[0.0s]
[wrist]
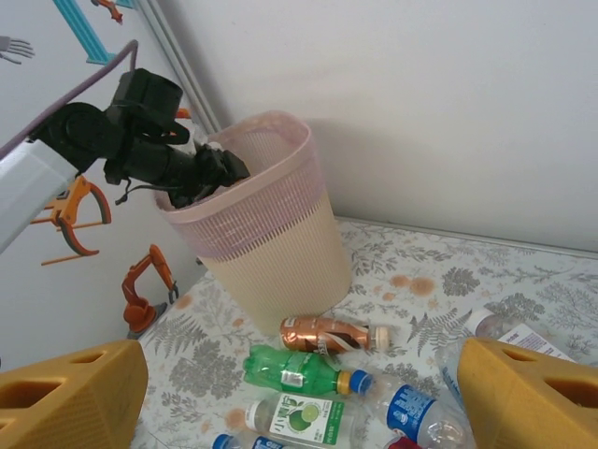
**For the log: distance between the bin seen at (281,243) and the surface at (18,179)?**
0.317 m

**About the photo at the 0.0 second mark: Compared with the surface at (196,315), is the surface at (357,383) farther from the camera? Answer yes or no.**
No

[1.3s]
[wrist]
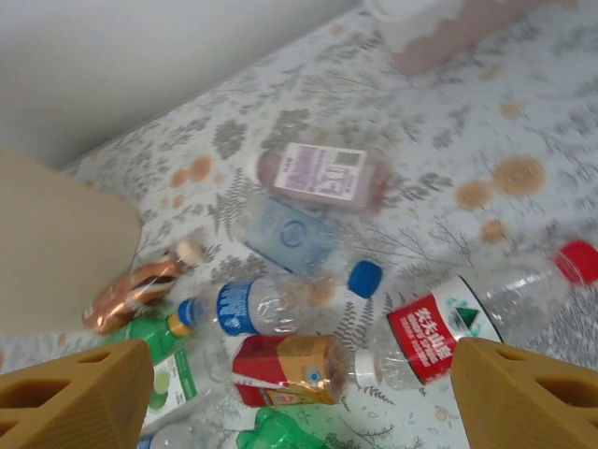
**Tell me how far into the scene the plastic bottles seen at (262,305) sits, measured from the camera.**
0.346 m

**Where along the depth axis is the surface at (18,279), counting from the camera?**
0.407 m

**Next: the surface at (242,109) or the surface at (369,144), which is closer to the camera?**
The surface at (369,144)

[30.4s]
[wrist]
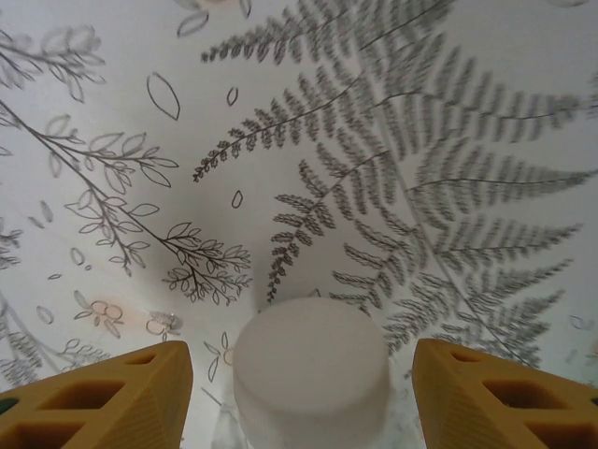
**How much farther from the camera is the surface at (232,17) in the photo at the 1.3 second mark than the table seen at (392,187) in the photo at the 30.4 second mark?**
0.398 m

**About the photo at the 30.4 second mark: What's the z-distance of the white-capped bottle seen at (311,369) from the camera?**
0.088 m

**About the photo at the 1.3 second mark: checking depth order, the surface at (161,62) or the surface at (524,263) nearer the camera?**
The surface at (524,263)

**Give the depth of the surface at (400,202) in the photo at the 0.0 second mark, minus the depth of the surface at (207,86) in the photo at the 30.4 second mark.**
0.681 m

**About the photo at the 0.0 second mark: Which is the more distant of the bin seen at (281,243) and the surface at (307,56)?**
The surface at (307,56)

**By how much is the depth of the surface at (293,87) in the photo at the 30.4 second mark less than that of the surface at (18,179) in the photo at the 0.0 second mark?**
0.268 m

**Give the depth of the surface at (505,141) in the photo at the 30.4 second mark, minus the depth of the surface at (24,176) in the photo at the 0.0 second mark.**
-0.259 m

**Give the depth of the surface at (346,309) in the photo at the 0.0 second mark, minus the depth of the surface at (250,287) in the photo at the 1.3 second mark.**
0.281 m

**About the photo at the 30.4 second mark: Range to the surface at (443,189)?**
0.101 m

